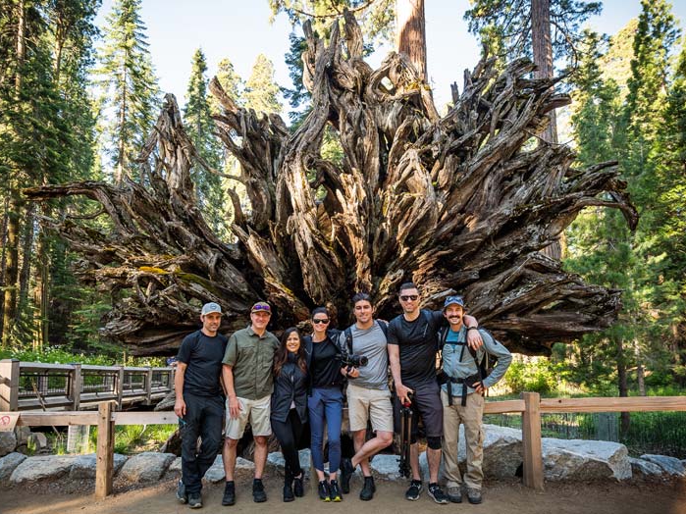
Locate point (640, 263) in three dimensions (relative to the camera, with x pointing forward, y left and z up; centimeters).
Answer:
(1458, -954, -20)

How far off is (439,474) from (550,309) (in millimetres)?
3958

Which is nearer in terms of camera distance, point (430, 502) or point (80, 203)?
point (430, 502)

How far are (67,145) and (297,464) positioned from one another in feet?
72.8

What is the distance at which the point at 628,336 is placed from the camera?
13460 millimetres

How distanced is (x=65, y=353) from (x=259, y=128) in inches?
685

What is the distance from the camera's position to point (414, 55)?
11342 mm

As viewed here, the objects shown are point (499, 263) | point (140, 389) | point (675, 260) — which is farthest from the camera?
point (675, 260)

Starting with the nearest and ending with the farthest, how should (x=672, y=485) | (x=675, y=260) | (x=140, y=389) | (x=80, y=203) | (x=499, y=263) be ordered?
(x=672, y=485) → (x=499, y=263) → (x=140, y=389) → (x=675, y=260) → (x=80, y=203)

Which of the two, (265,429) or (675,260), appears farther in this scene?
(675,260)

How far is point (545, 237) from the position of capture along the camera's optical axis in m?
7.68

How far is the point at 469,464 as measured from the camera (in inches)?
184

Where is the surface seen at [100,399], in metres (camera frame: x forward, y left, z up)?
(11.78, 6.50, -3.83)

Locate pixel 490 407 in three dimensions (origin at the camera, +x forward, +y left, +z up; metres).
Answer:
(5.13, -1.67, -1.72)

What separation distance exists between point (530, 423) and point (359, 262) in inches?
130

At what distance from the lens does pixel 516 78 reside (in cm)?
979

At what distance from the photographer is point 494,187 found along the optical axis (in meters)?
8.60

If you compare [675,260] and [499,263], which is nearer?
[499,263]

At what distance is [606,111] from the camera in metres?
29.0

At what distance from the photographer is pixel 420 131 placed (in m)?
9.69

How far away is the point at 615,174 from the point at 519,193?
1.58m

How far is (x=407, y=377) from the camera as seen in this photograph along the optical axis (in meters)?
4.81

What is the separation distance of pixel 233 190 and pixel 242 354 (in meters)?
3.17
